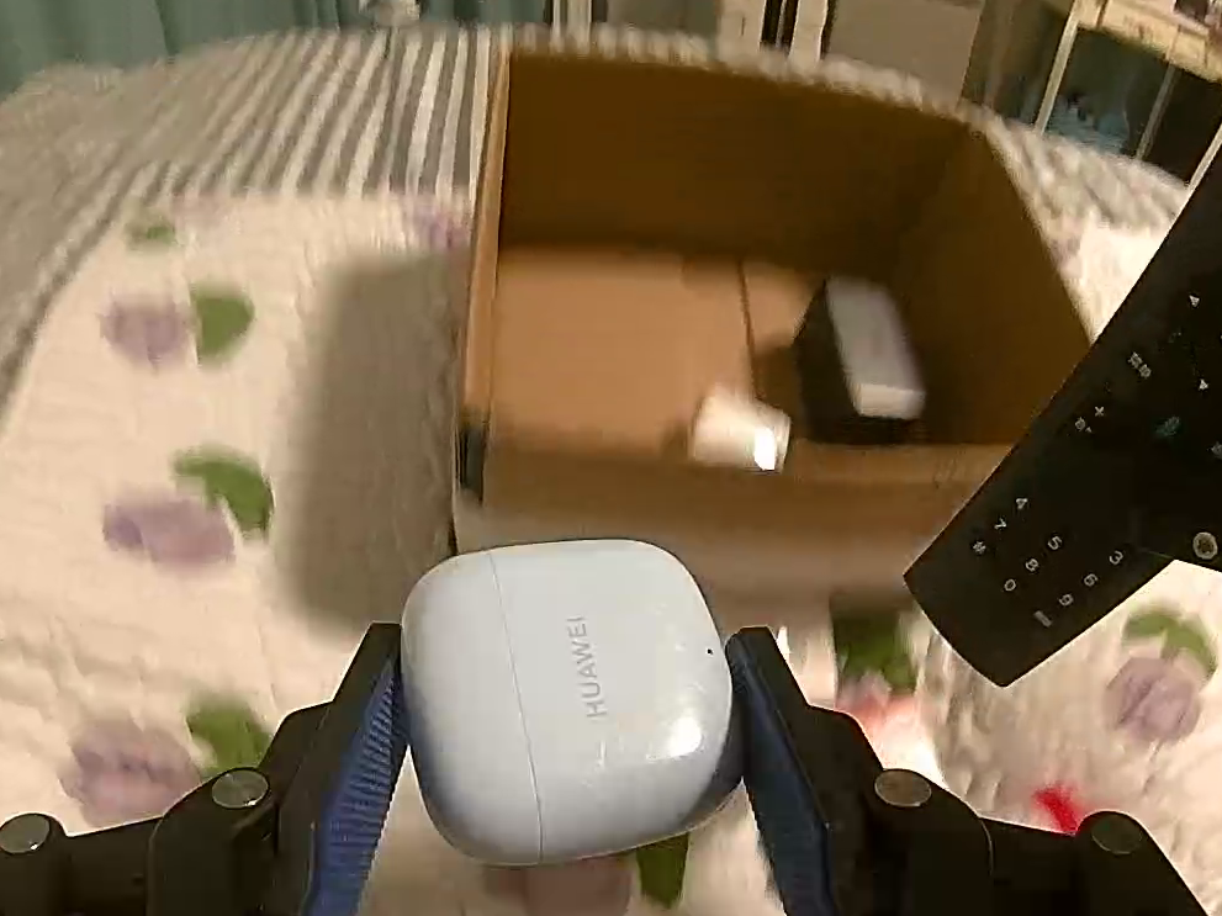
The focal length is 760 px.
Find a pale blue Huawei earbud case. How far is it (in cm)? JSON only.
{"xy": [566, 698], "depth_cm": 9.7}
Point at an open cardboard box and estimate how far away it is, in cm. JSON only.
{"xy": [683, 151], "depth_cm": 31.2}
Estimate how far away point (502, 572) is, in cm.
10.9
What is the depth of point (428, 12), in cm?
195.4
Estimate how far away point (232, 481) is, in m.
0.266
